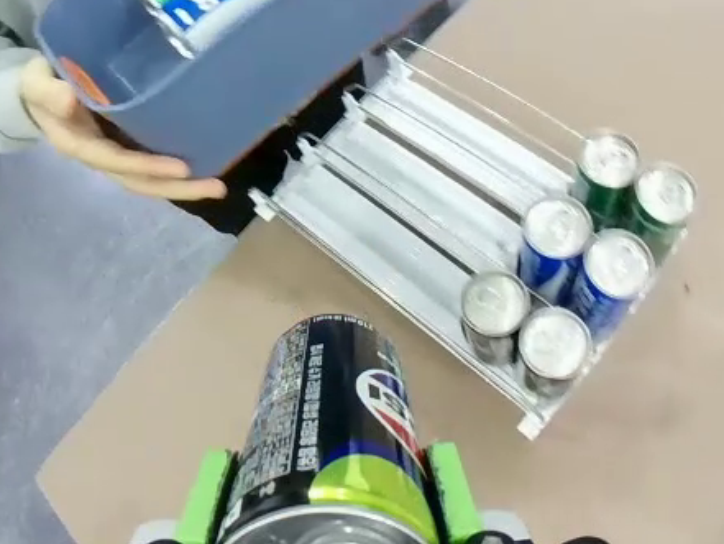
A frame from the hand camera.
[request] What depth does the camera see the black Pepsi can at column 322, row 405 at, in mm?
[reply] 137 mm
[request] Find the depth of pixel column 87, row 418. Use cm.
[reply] 61.5 cm
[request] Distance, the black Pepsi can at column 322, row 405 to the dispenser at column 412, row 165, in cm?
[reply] 51.3 cm
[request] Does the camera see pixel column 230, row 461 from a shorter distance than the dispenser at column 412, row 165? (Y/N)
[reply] Y
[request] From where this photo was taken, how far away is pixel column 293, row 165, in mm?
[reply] 658 mm
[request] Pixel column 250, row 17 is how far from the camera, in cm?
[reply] 32.2 cm
